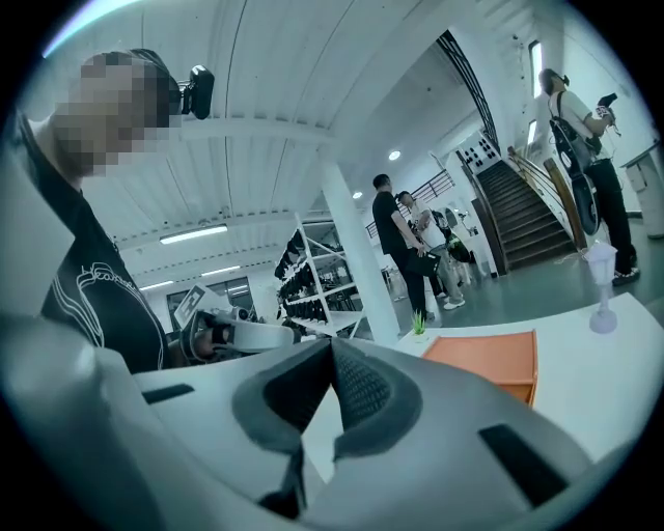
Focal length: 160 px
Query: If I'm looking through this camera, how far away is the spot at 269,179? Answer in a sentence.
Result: Relative to the camera, the spot at 269,179 sits at a depth of 2.15 meters.
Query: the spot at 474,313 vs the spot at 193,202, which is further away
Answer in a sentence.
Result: Ranking the spot at 474,313 and the spot at 193,202 by depth, the farther comes out as the spot at 193,202.
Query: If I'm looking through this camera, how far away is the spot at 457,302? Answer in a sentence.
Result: The photo places the spot at 457,302 at a depth of 1.73 meters.
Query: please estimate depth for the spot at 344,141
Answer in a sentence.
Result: The distance from the camera to the spot at 344,141 is 1.61 meters.
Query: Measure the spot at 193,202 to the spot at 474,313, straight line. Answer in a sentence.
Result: The 3D distance between the spot at 193,202 and the spot at 474,313 comes to 4.05 meters.
